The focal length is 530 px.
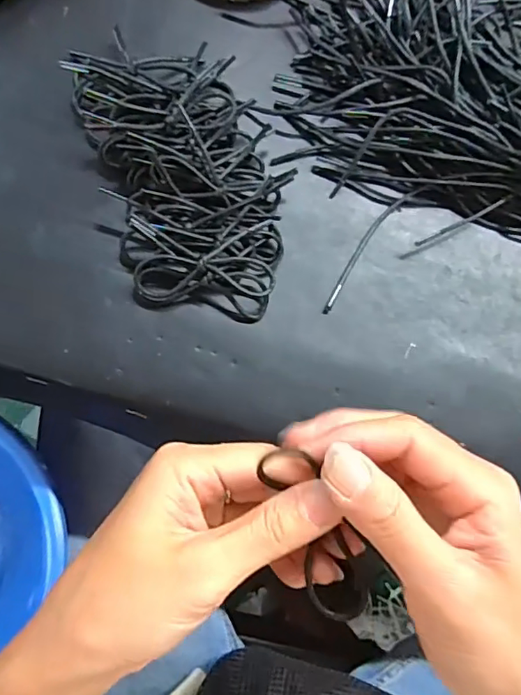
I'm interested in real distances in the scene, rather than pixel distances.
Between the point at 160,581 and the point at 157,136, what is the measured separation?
0.711ft

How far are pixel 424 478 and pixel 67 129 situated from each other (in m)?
0.253

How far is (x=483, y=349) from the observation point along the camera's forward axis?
0.302 meters

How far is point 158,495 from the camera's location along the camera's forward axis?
0.633ft

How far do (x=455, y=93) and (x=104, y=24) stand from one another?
20.6cm

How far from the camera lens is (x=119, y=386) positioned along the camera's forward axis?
0.269 m

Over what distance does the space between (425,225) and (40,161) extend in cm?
22.1

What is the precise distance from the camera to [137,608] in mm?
177

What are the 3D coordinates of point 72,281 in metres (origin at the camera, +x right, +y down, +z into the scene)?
(-0.099, -0.035, 0.275)

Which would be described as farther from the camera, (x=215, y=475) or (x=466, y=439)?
(x=466, y=439)

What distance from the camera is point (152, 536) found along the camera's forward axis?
186 millimetres

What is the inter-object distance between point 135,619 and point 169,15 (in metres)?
0.320

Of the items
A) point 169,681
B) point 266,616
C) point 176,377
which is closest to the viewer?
point 176,377

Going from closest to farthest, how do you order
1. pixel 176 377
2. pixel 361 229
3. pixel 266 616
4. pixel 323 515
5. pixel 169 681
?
pixel 323 515 → pixel 176 377 → pixel 361 229 → pixel 169 681 → pixel 266 616

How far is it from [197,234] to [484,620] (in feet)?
0.685

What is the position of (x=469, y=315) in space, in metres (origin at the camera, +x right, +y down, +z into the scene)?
(0.120, -0.018, 0.305)

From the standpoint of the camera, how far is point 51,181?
0.923 ft

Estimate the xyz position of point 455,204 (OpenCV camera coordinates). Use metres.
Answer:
(0.115, -0.085, 0.311)

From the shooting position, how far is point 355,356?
28.8cm

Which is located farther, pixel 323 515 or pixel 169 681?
pixel 169 681

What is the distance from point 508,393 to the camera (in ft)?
0.980

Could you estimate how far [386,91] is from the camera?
300mm

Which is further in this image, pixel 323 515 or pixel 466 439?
pixel 466 439
